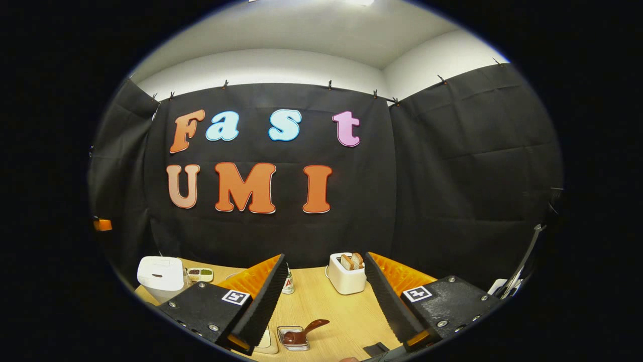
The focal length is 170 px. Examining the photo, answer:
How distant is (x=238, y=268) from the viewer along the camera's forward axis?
710 mm

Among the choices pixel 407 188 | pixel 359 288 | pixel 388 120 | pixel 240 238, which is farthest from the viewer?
pixel 388 120

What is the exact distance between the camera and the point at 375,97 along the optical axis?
1014 mm

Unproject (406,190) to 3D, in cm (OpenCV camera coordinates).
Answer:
(52.0, 4.7, 90.3)

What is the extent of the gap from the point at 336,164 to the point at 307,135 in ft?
0.837

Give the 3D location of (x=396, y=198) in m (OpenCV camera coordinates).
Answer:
(0.487, 0.114, 0.989)

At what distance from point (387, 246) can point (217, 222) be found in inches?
43.53

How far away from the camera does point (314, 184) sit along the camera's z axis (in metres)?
0.892

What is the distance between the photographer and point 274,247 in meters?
0.840

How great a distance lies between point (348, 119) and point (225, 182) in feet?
2.793

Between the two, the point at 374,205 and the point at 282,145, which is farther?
the point at 374,205

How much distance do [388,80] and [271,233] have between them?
6.885 feet

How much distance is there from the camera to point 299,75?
110.1cm

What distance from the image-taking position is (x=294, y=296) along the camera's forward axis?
51.8 cm

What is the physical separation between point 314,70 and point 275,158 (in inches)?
43.61

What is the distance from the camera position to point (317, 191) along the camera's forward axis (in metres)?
0.895

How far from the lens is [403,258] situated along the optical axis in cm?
82.4

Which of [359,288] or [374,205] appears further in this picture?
[374,205]

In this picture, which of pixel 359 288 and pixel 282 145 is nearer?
pixel 359 288

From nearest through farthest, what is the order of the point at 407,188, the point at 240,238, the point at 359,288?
the point at 359,288
the point at 240,238
the point at 407,188

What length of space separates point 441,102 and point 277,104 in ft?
3.266

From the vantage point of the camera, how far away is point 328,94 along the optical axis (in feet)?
3.039

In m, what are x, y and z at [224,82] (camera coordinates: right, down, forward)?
(-0.714, -0.836, 0.788)
